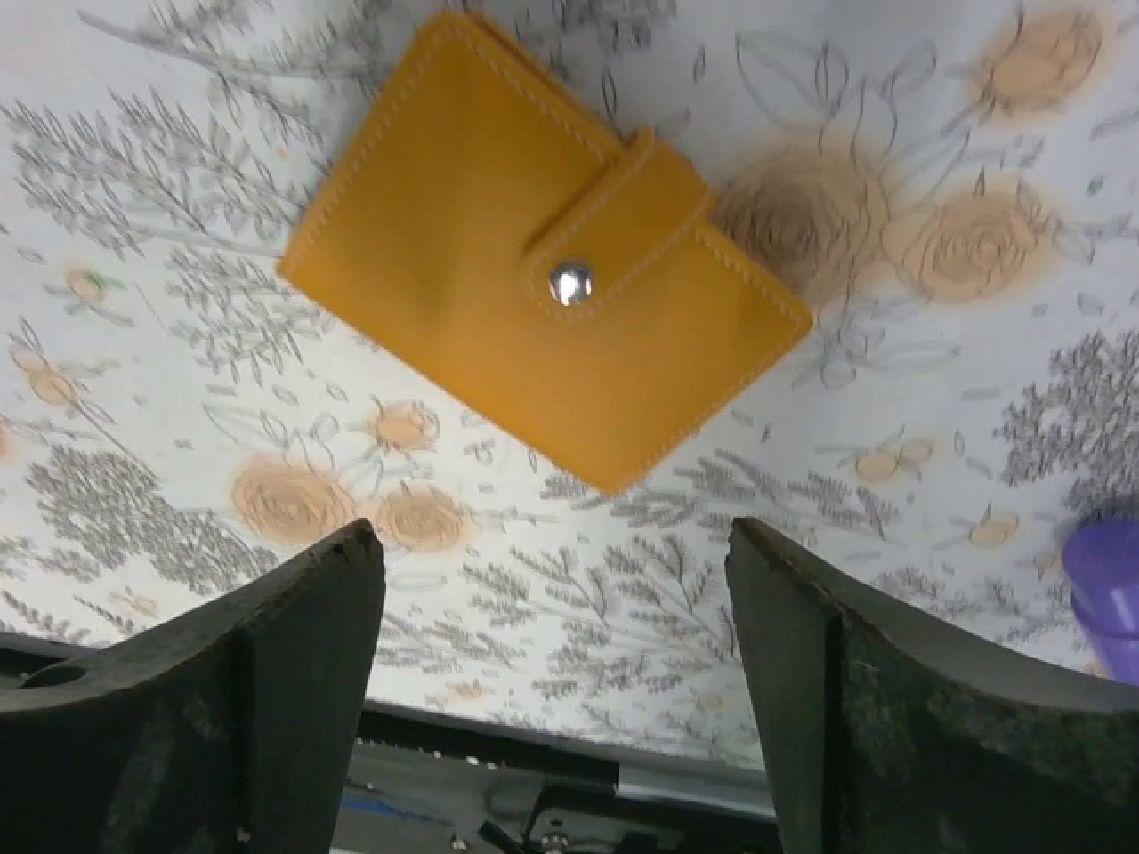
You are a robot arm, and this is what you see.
Which has the larger depth value, the card holder seen at column 506, row 241 or the purple cylinder seen at column 1136, row 600?
(a) the purple cylinder
(b) the card holder
=> a
Does the card holder seen at column 506, row 241 stretch wider than 6 inches?
(a) No
(b) Yes
=> a
